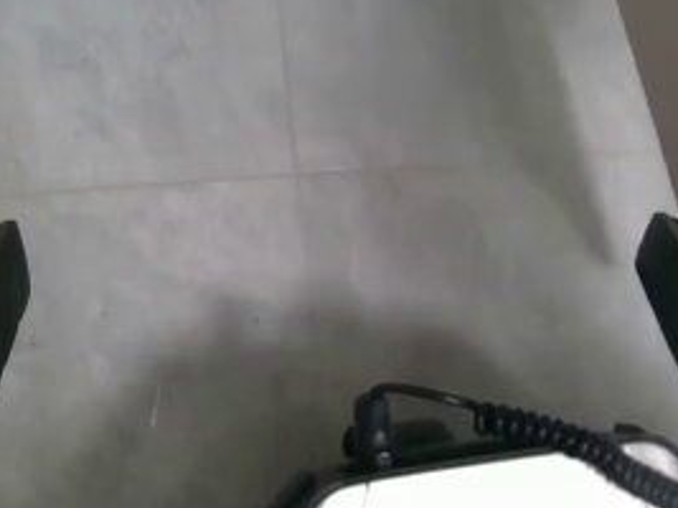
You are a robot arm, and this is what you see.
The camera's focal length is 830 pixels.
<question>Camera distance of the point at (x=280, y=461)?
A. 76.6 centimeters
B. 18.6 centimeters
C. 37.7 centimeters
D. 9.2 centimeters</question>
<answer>A.</answer>
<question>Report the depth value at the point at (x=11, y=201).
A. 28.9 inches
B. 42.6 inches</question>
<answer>A.</answer>
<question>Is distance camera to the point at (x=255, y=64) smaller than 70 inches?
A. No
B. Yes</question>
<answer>B.</answer>
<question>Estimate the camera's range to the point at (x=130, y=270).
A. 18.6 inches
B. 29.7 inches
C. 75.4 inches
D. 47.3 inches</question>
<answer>B.</answer>
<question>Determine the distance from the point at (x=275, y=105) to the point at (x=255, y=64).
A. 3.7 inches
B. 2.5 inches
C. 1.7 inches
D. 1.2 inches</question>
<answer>C.</answer>
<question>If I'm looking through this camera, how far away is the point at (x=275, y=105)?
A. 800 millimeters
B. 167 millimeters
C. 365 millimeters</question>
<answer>A.</answer>
